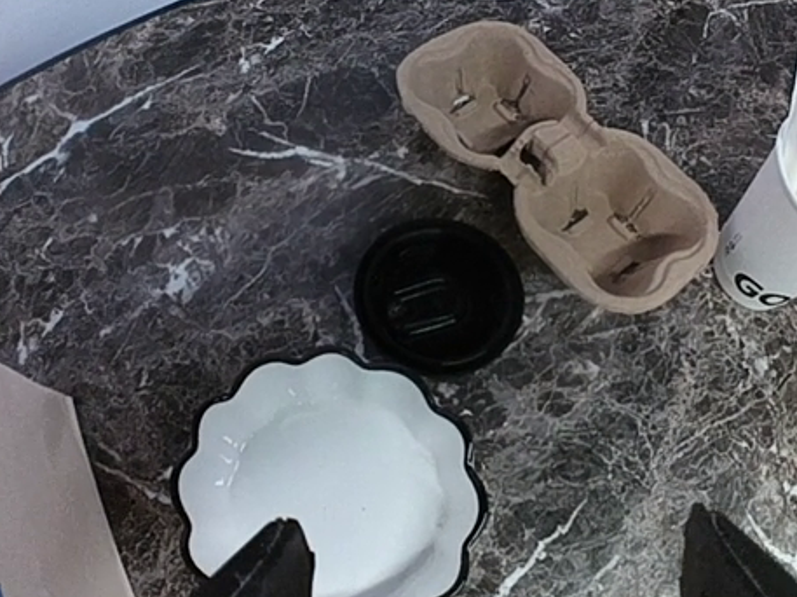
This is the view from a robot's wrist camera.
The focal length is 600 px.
Which direction, right or left, would a robot push the cardboard cup carrier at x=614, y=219 to get it to the white scalloped dish at x=328, y=442? left
To end up at the cardboard cup carrier, should the black lid be nudged left or right? right
Is the black lid narrow enough to fit in the gripper, which opens to 6 cm? (yes/no) no
Determine whether the white scalloped dish at x=328, y=442 is down or up from the black lid in the image. down
